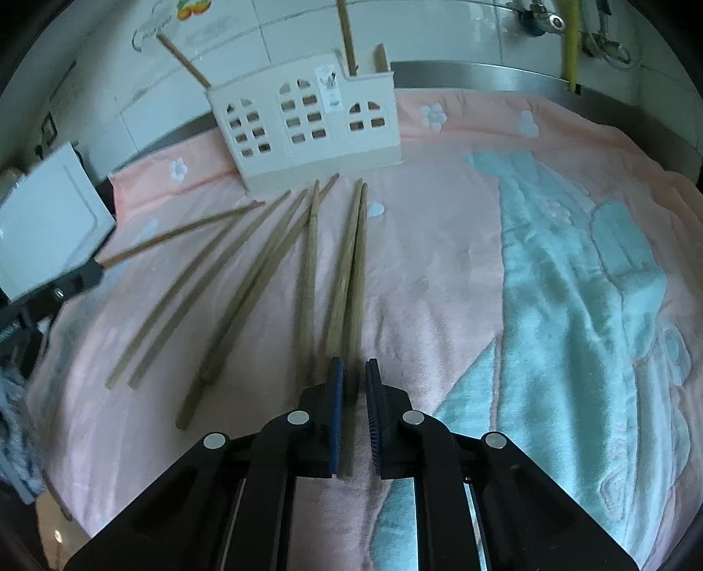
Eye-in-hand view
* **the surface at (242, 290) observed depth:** 18 centimeters
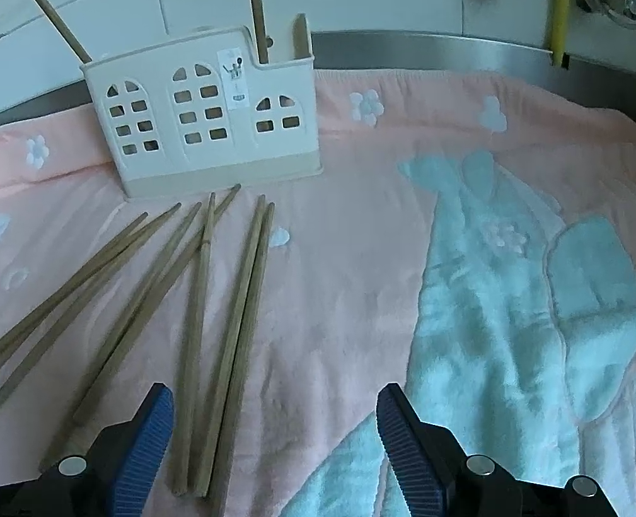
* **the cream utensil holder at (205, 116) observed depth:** 30 centimeters
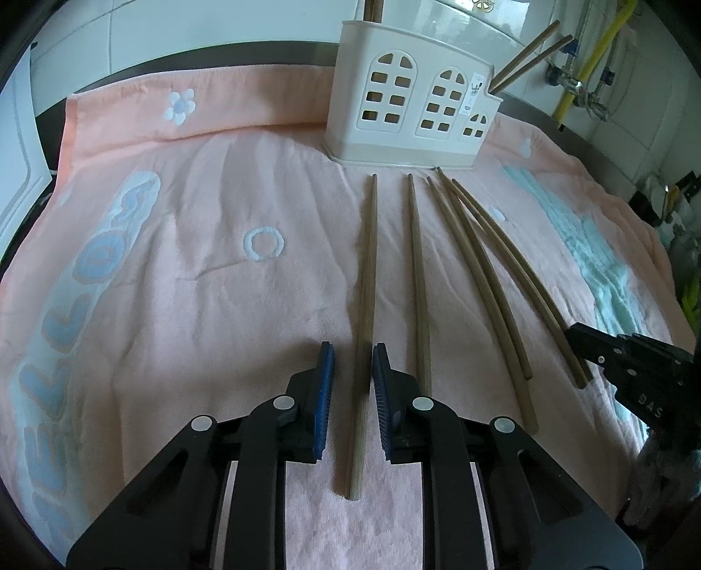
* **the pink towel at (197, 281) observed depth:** 14 centimeters
